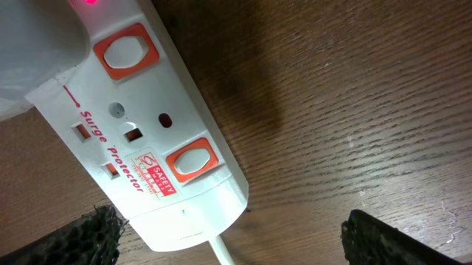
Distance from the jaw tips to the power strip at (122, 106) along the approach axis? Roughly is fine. 0.03 metres.
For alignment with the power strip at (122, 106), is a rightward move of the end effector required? No.
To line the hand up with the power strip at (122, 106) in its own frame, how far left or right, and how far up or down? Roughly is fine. Left: 0.05 metres, up: 0.04 metres.
